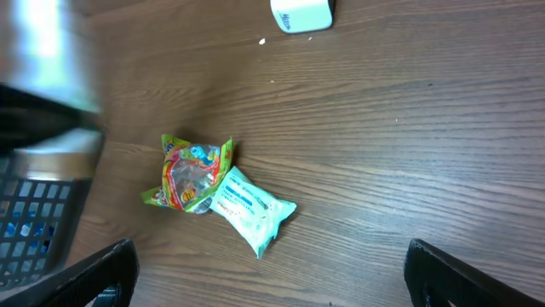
Depth comparison between the point at column 44, row 170 and the point at column 86, row 240: which is farther? Reply in plain English. In this photo, of the point at column 44, row 170 and the point at column 86, row 240, the more distant one is the point at column 86, row 240.
Depth reading at the point at column 467, row 271? Round it. Reply in plain English. The point at column 467, row 271 appears at a camera distance of 7 cm.
Could you check if the point at column 299, row 126 is closer to the camera than 19 cm? Yes or no? No.
